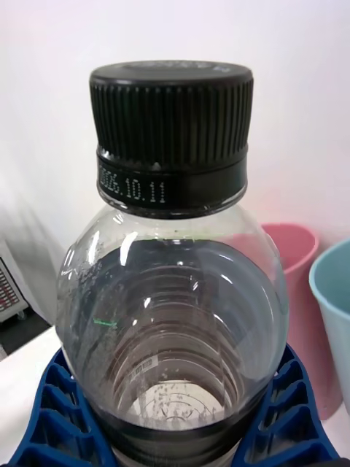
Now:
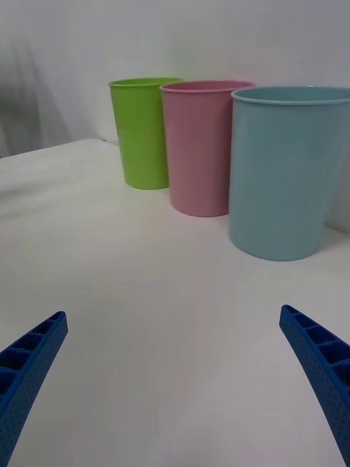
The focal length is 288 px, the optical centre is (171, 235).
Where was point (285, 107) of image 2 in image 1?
out of view
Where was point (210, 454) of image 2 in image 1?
out of view
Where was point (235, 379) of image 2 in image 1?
out of view
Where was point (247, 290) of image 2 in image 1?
out of view
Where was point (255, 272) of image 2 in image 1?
out of view
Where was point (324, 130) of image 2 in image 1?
out of view
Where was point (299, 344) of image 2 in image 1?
on the gripper
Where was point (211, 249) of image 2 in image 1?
out of view
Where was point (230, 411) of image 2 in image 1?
out of view
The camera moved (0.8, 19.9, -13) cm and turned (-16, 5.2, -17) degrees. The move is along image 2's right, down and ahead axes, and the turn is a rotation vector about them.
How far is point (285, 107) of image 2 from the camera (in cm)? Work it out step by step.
Match in image 1: out of view, so can't triangulate
Depth ~ 31.5 cm
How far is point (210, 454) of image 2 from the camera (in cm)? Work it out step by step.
Match in image 1: out of view, so can't triangulate
Depth ~ 22.8 cm
